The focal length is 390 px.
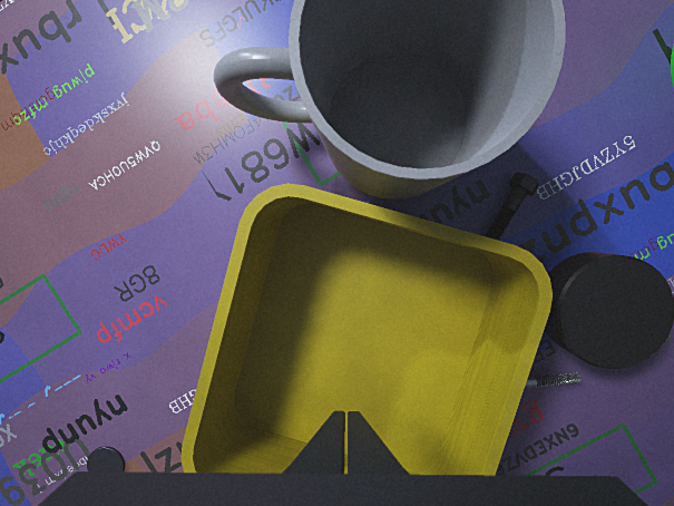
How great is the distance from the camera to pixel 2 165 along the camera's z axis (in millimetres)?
226

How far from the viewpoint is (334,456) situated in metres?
0.11

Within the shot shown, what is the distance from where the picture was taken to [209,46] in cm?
21.3

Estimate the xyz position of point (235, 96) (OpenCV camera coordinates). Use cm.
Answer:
(-4.0, -6.2, 15.5)

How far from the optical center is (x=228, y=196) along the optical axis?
219mm

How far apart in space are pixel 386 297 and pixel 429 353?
0.04 m

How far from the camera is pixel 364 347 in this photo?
0.22 m

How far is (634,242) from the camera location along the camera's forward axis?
8.09 inches

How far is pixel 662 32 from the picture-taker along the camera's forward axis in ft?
0.65

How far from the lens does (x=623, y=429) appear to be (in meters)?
0.21

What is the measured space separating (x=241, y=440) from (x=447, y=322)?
0.13 metres

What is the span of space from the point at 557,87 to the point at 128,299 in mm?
266

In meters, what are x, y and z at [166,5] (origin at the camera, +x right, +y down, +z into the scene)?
(-0.092, -0.135, 0.213)

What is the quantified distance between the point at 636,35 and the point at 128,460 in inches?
14.62
